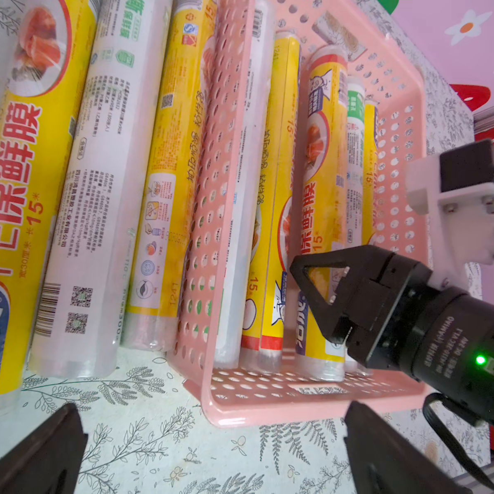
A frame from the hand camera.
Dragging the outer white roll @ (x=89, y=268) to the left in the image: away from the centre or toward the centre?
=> away from the centre
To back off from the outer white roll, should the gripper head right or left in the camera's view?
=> right
